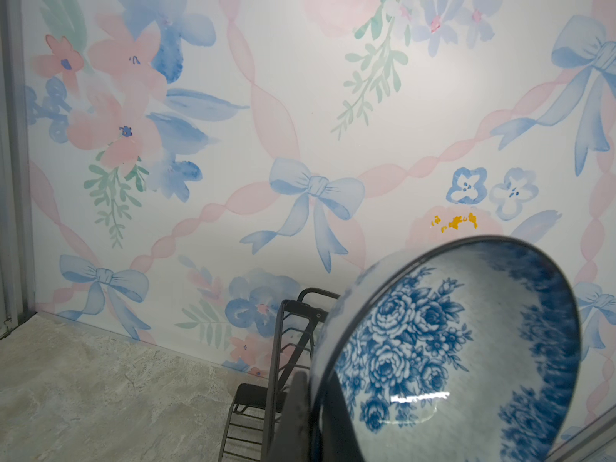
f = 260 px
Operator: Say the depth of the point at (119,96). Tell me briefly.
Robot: The depth at the point at (119,96) is 34.1 cm.
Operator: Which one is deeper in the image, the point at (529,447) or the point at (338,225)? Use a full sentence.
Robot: Checking the point at (338,225) against the point at (529,447), the farther from the camera turns out to be the point at (338,225).
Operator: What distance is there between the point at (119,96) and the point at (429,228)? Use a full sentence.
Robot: From the point at (119,96) to the point at (429,228) it is 47.0 cm.
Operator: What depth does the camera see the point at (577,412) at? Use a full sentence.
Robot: The camera sees the point at (577,412) at a depth of 56.7 cm.
